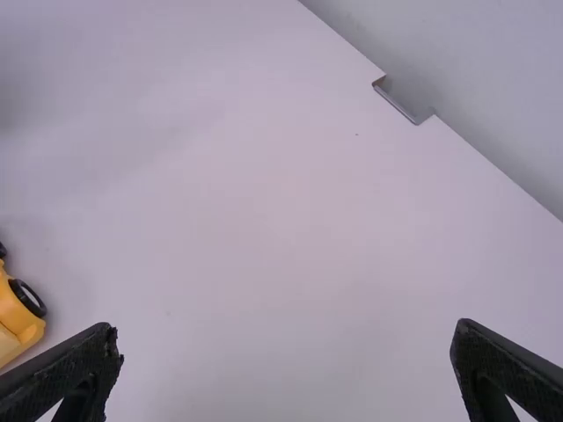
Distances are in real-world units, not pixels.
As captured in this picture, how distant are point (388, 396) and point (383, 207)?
138mm

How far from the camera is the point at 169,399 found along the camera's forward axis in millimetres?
195

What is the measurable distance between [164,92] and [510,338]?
0.337 m

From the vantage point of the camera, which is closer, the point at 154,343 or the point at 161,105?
the point at 154,343

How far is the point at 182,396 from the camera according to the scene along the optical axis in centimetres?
19.6

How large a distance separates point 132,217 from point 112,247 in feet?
0.081

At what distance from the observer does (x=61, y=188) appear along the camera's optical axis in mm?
244

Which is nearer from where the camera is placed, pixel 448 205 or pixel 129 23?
pixel 448 205

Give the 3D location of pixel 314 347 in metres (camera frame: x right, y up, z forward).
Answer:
(0.020, -0.085, 0.221)

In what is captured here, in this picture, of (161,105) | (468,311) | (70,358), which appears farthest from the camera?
(161,105)

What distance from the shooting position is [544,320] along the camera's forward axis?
25.7 cm

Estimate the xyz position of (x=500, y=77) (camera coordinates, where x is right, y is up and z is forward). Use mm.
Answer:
(196, 124, 308)

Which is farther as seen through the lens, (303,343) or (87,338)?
(303,343)

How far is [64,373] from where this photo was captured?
2.89 inches

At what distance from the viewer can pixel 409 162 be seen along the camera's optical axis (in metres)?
0.311

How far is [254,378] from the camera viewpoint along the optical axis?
0.678ft

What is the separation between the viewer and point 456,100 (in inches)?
13.66

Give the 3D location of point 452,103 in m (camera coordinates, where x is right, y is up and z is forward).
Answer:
(0.174, 0.114, 0.350)

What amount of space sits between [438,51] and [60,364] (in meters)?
0.383

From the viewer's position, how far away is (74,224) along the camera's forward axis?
0.233 metres

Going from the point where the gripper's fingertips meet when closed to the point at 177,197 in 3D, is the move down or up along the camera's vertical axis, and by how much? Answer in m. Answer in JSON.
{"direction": "up", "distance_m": 0.048}

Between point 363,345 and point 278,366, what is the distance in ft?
0.191

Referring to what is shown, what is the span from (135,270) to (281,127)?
0.549ft

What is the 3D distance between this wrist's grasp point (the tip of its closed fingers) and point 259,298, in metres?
0.138

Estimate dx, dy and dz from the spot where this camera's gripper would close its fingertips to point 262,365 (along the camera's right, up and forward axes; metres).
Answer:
(-0.013, -0.057, 0.116)

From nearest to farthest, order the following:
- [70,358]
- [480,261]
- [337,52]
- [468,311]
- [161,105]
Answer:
[70,358] < [468,311] < [480,261] < [161,105] < [337,52]

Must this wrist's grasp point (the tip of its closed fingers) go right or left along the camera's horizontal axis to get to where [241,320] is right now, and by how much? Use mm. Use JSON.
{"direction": "left", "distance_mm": 27}
